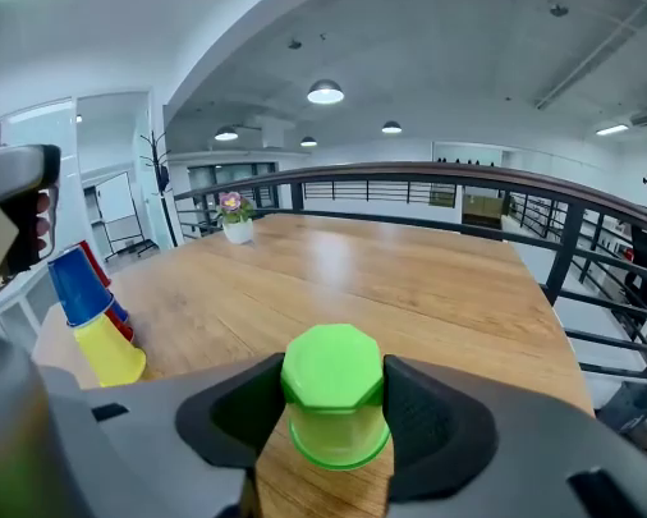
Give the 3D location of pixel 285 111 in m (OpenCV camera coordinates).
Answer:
(-1.077, -4.009, 4.581)

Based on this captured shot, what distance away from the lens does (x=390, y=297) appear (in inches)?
11.13

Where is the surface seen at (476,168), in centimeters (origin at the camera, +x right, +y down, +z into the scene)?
(51.8, -31.9, 52.0)

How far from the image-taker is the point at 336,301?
0.937 feet

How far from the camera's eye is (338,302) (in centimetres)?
28.2

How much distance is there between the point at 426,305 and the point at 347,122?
6.23m

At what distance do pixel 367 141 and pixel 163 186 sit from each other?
17.235 feet

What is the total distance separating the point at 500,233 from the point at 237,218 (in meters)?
0.89

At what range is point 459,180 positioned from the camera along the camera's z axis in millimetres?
562

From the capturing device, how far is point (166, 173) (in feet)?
5.77

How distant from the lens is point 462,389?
0.152 ft

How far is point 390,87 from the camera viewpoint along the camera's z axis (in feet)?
11.81

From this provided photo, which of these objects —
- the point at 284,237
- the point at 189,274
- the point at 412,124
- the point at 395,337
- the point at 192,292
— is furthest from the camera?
the point at 412,124

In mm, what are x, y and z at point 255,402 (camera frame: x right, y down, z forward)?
(-29, 57, 66)

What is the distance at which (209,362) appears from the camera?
19.0 centimetres

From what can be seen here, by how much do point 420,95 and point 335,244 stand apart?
215.06 inches

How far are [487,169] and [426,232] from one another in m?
0.32

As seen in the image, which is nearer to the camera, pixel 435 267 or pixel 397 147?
pixel 435 267

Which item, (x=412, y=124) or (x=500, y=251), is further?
(x=412, y=124)

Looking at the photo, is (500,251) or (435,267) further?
(500,251)

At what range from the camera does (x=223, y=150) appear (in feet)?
14.78

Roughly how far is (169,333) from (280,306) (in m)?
0.17

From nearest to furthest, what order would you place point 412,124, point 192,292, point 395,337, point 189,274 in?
1. point 395,337
2. point 192,292
3. point 189,274
4. point 412,124
